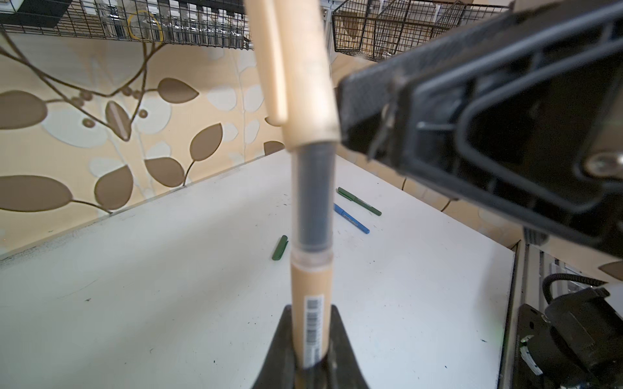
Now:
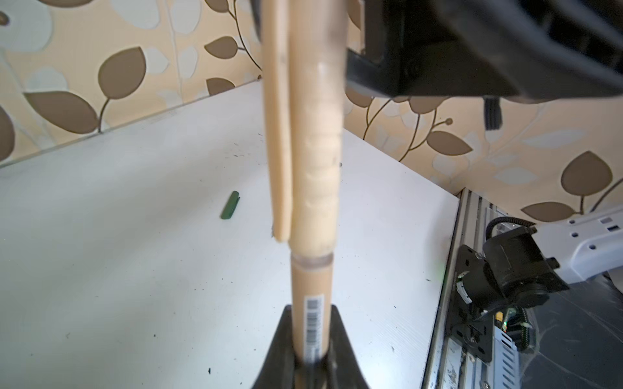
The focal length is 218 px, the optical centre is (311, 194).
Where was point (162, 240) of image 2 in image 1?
[224, 276]
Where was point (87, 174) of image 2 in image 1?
[174, 218]
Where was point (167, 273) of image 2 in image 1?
[227, 305]
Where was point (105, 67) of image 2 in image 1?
[195, 139]
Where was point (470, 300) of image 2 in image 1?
[540, 371]
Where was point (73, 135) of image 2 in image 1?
[166, 188]
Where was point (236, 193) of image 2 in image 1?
[285, 237]
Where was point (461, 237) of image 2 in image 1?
[522, 295]
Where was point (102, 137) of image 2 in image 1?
[186, 190]
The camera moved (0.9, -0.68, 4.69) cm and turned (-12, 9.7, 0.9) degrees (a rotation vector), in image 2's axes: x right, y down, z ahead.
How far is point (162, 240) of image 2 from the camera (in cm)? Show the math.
Match in image 1: (224, 276)
Lens distortion: small
Without the rotation = (224, 276) rotated by (12, -9.7, -0.9) degrees = (185, 233)
Disparity in x = 185 − 162 = 23 px
Pixels from centre = 185 − 311 = -126 px
Depth = (focal length × move right − pixels from centre × move ahead) ÷ disparity = (218 × 0.9 − (-126) × 4.69) ÷ 23 = (196.2 − (-590.94)) ÷ 23 = 787.14 ÷ 23 = 34.2 cm
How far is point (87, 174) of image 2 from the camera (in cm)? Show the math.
Match in image 1: (174, 218)
Lens distortion: small
Without the rotation = (174, 218) rotated by (12, -9.7, -0.9) degrees = (116, 175)
Disparity in x = 116 − 87 = 29 px
Pixels from centre = 116 − 311 = -195 px
Depth = (focal length × move right − pixels from centre × move ahead) ÷ disparity = (218 × 0.9 − (-195) × 4.69) ÷ 29 = (196.2 − (-914.55)) ÷ 29 = 1110.75 ÷ 29 = 38.3 cm
